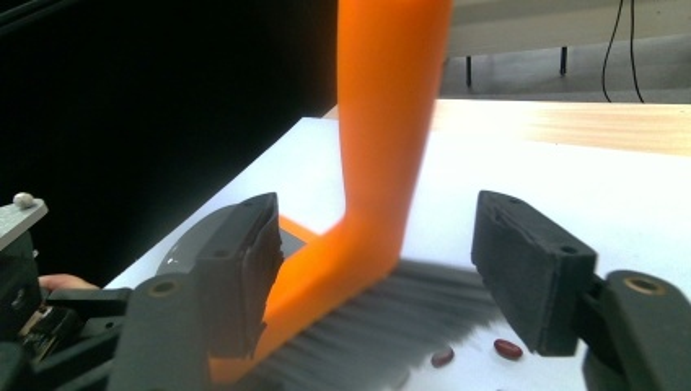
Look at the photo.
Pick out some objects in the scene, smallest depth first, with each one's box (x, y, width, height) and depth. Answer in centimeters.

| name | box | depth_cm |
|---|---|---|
| red bean | [494, 339, 29, 21] | 21.6 |
| red bean | [430, 347, 25, 21] | 22.8 |

